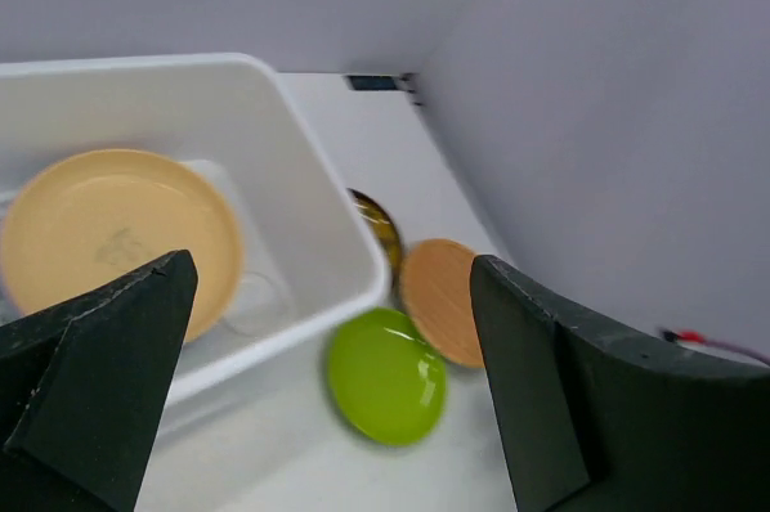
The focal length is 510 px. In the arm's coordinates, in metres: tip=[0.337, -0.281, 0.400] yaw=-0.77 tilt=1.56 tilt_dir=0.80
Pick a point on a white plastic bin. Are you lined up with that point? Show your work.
White plastic bin: at (219, 113)
Spot straight below the gripper: (123, 483)
Gap right in the picture ≈ -0.012 m, ignoring height (the point only appears right of the landing spot because of the viewpoint)
Gap up in the picture ≈ 0.321 m
Picture right, in the arm's axes = (cos(yaw), sin(yaw)) = (cos(-0.77), sin(-0.77)) = (0.718, -0.696)
Picture up, in the arm's axes = (-sin(yaw), cos(yaw)) = (0.696, 0.718)
Move = gap right × picture right + gap up × picture up = -0.012 × (0.718, -0.696) + 0.321 × (0.696, 0.718) = (0.215, 0.239) m
Goal = tip + move = (0.337, -0.281) + (0.215, 0.239) = (0.552, -0.042) m
Distance to move = √(0.215² + 0.239²) = 0.321 m
Lined up (within 0.02 m)? 0.321 ≥ 0.02, so no
